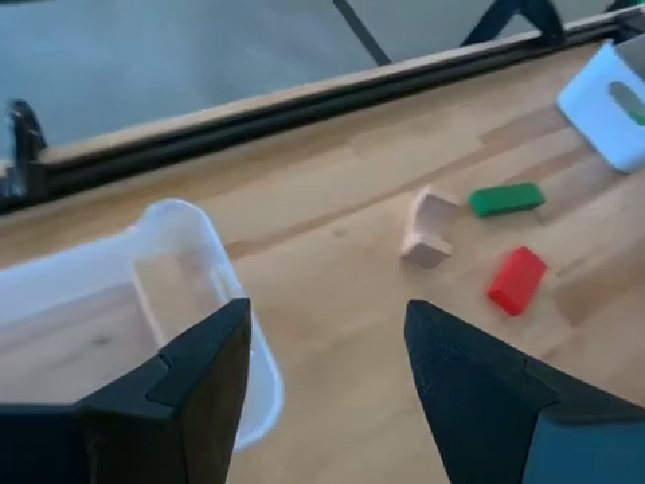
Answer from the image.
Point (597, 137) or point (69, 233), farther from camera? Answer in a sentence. Between point (597, 137) and point (69, 233), the one lying at greater depth is point (597, 137).
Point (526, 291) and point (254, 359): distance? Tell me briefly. Between point (526, 291) and point (254, 359), the distance is 10.3 inches.
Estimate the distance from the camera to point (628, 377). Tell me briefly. Point (628, 377) lies at roughly 15.7 inches from the camera.
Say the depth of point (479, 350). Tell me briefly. Looking through the camera, point (479, 350) is about 3.1 inches away.
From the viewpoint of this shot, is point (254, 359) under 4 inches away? No.
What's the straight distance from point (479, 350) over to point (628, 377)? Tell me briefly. From point (479, 350) to point (628, 377) it is 16.3 inches.
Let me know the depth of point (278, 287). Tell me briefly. The image puts point (278, 287) at a depth of 13.2 inches.
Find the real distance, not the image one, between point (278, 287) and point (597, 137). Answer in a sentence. Taking depth into account, point (278, 287) and point (597, 137) are 16.7 inches apart.
